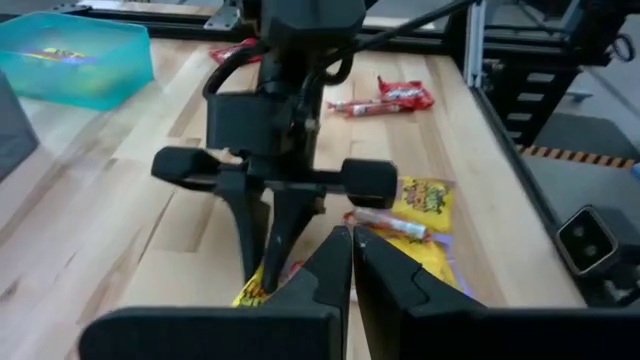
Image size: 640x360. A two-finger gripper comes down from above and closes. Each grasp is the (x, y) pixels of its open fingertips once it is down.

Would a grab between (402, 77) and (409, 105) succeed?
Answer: No

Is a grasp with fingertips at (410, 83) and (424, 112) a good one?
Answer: Yes

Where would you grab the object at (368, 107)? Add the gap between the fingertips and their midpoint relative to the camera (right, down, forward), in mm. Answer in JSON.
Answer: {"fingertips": [[373, 84], [392, 115]], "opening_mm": 83, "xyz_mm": [83, -117, 451]}

